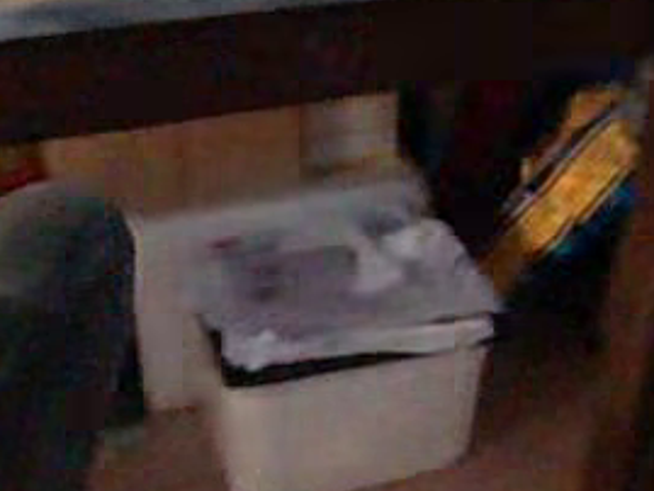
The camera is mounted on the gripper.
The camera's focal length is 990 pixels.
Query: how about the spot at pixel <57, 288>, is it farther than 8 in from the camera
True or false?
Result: False
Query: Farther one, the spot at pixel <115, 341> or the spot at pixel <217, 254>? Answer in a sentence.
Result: The farther one is the spot at pixel <217, 254>.
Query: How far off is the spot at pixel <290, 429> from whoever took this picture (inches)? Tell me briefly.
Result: Estimated at 42.2 in.
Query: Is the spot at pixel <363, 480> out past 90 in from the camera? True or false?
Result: False
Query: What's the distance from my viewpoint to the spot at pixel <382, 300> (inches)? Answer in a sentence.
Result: The camera is 42.1 in from the spot at pixel <382, 300>.
